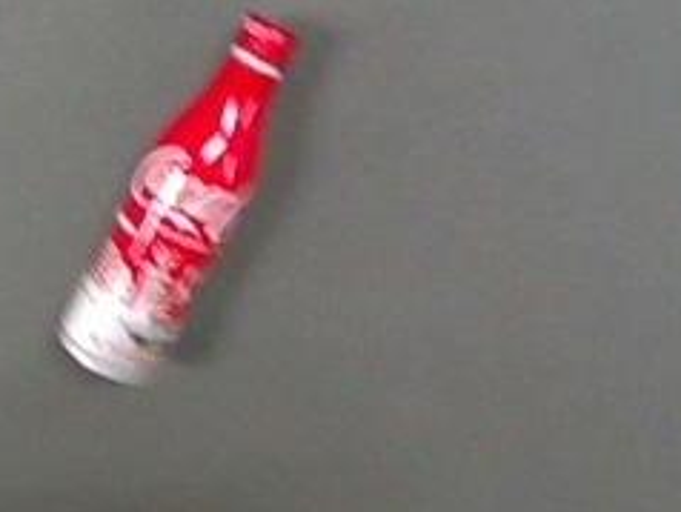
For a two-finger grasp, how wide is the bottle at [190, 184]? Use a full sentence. To grasp the bottle at [190, 184], the gripper must open about 5.4 cm.
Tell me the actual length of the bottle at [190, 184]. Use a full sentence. The actual length of the bottle at [190, 184] is close to 19.3 cm.
